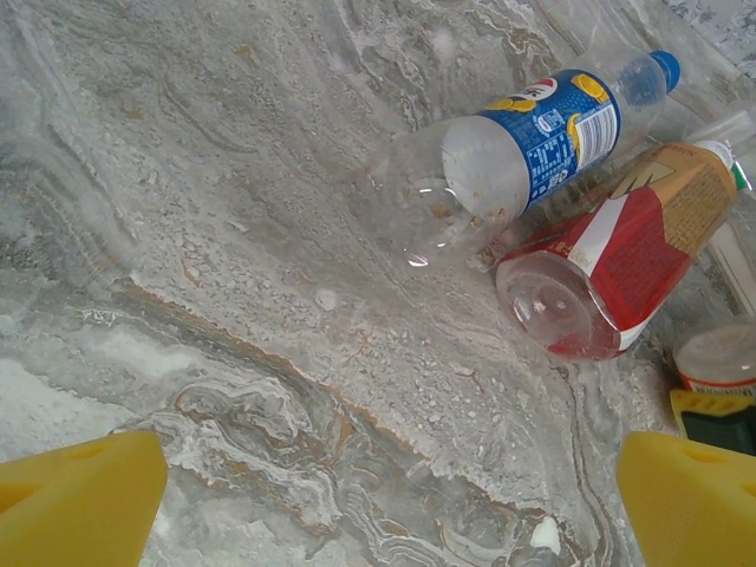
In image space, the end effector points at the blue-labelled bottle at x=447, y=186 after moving up.
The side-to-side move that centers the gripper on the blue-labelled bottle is two centimetres to the right.
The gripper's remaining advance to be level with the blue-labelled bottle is twelve centimetres.
